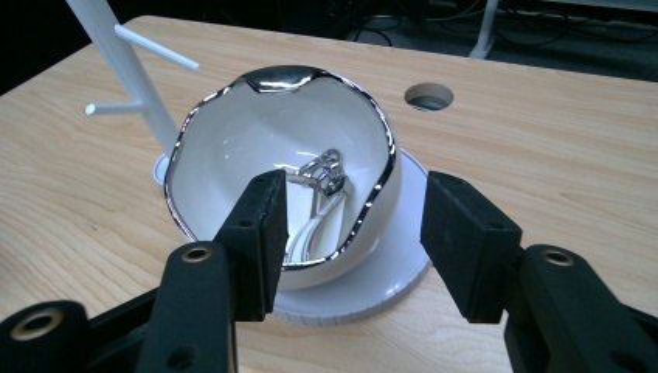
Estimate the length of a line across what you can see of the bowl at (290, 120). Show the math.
Physical span ~ 13.4 cm
Edge pixels: (187, 115), (387, 223)
Apparent span = sqrt((387 - 187)**2 + (223 - 115)**2) = 227 px
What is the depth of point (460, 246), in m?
0.084
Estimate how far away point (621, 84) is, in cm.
32.7
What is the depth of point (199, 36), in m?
0.512
